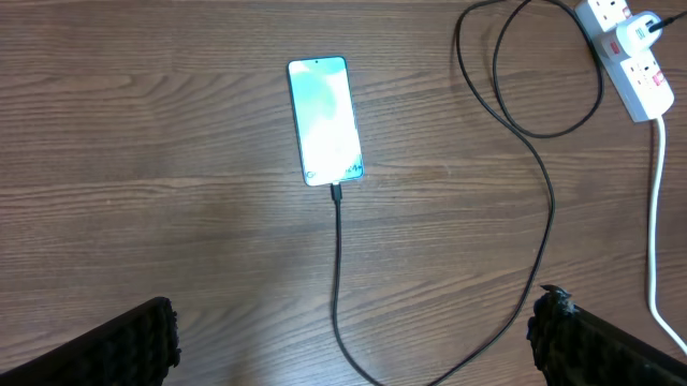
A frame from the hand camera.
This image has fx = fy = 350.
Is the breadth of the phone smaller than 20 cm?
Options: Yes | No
Yes

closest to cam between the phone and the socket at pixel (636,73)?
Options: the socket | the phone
the phone

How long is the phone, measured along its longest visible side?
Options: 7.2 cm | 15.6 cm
15.6 cm

